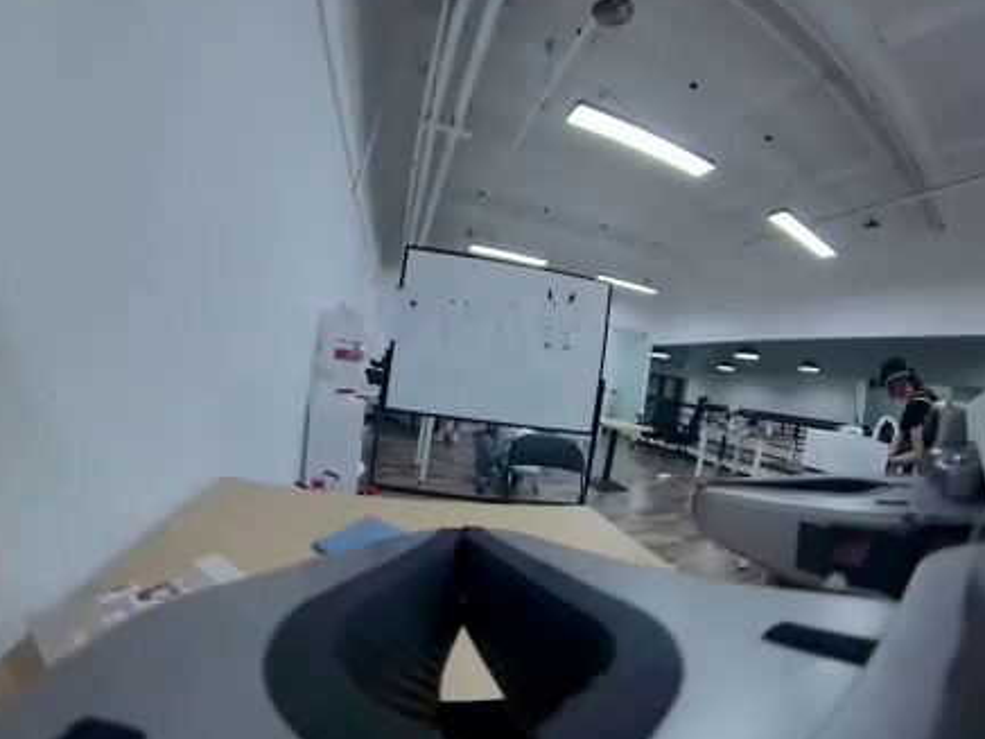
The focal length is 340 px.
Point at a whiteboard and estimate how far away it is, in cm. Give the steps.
Location: (495, 342)
Opposite edges: (391, 326), (601, 357)
Apparent size = sqrt((601 - 391)**2 + (357 - 326)**2) = 212 px
Actual size ~ 115.8 cm
Distance from the camera = focal length * actual size / apparent size = 340 * 115.8 / 212 = 185.7 cm
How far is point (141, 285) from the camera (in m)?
0.41
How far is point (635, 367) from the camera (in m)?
4.93
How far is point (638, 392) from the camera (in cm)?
485.9
